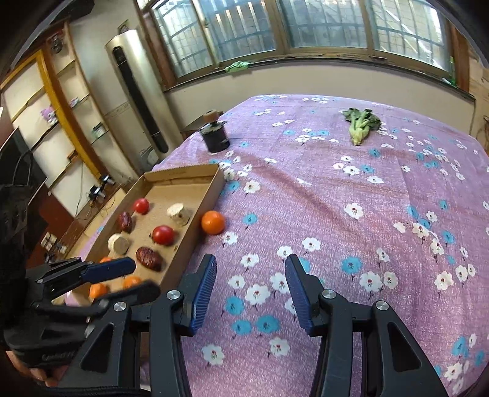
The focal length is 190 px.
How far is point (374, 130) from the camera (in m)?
0.333
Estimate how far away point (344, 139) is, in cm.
33.3
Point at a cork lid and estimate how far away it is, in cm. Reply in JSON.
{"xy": [211, 116], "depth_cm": 36.8}
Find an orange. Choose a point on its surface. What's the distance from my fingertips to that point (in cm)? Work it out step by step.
Where the fingertips would meet: pixel (251, 262), depth ≈ 12.9 cm
Orange: pixel (213, 222), depth ≈ 24.2 cm
Ahead = object depth - fingertip depth = 24.2 - 12.9 = 11.3 cm
Right of the fingertips ≈ -4.8 cm
Down from the fingertips ≈ -2.1 cm
Straight-line distance = sqrt(ahead^2 + right^2 + down^2) = sqrt(11.3^2 + (-4.8)^2 + (-2.1)^2) = 12.5 cm
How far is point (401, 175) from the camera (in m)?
0.229
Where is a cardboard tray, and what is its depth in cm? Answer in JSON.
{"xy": [196, 186], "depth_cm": 33.7}
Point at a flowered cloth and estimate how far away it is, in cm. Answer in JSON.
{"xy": [387, 218], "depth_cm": 19.1}
